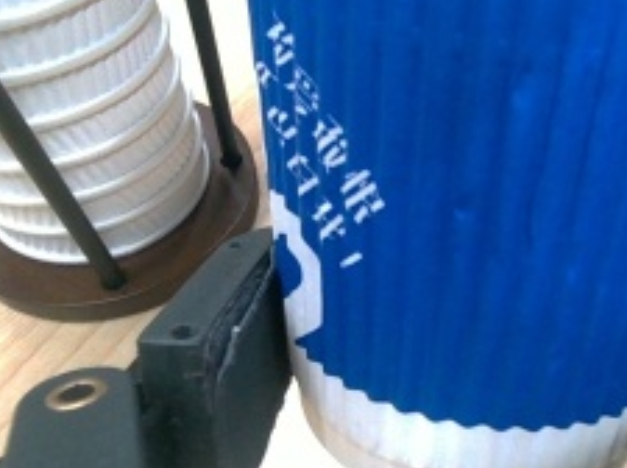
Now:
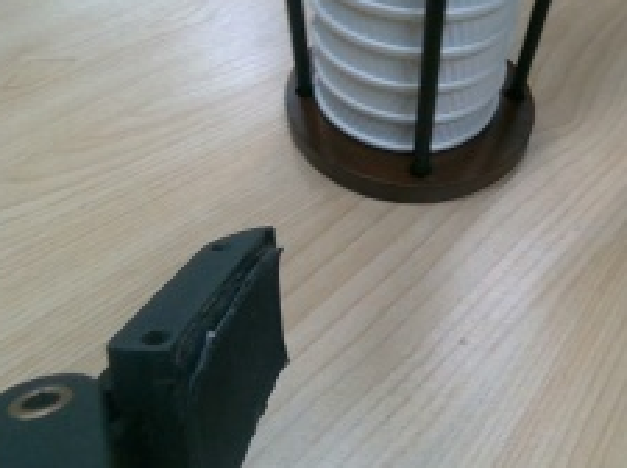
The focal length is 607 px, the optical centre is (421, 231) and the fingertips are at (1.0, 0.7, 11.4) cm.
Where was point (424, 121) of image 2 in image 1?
[93, 230]
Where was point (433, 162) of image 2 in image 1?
[125, 270]
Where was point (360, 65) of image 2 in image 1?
[12, 190]
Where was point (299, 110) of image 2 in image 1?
out of view
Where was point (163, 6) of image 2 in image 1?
out of view
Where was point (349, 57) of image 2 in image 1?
out of view
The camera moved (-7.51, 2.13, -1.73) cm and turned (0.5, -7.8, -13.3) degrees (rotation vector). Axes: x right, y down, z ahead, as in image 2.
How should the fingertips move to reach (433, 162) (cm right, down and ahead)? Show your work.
Match in image 1: (125, 270)
Lens distortion: small
With the camera's turn undone = (125, 270) rotated by (-0.5, 7.8, 13.3) degrees = (219, 217)
Parallax in x = 219 - 433 = -214 px
Pixels from centre = 219 - 421 = -202 px
Depth = (focal length * move right - pixels from centre * move ahead) / parallax = (607 * (-7.51) - (-202) * (-1.73)) / (-214) = (-4558.57 - 349.46) / (-214) = -4908.03 / (-214) = 22.9 cm
Right of the camera = (x - centre x) * depth / focal length = (433 - 421) * 22.9 / 607 = 0.5 cm
Down from the camera = (y - centre y) * depth / focal length = (162 - 231) * 22.9 / 607 = -2.6 cm
Offset = (right, down, depth) - fingertips = (0.5, -2.6, 22.9) - (1.0, 0.7, 11.4) = (-0.5, -3.3, 11.5) cm
Is that point where the fingertips would close? no
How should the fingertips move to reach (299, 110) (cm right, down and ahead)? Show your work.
Match in image 1: out of view, so can't triangulate
Depth ≈ 25.0 cm
Right of the camera = (x - centre x) * depth / focal length = (299 - 421) * 25.0 / 607 = -5.0 cm
Down from the camera = (y - centre y) * depth / focal length = (110 - 231) * 25.0 / 607 = -5.0 cm
Offset = (right, down, depth) - fingertips = (-5.0, -5.0, 25.0) - (1.0, 0.7, 11.4) = (-6.0, -5.7, 13.6) cm
Is that point where the fingertips would close? no
